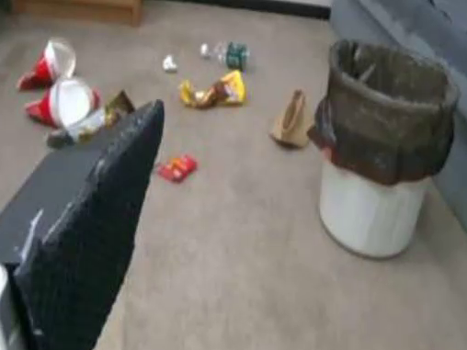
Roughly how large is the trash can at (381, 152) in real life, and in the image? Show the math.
Actual size: about 24.1 cm
Endpoints: (310, 135), (441, 167)
Size in the image = sqrt((441 - 310)^2 + (167 - 135)^2) = 135 px
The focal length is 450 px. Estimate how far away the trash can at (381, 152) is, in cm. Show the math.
Distance from the camera = focal length * actual size / size in the image = 450 * 24.1 / 135 = 80.3 cm
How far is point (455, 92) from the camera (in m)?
0.809
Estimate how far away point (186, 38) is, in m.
1.549
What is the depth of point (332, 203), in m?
0.859
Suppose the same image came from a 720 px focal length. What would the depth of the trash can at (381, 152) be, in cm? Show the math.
Distance from the camera = focal length * actual size / size in the image = 720 * 24.1 / 135 = 128.5 cm
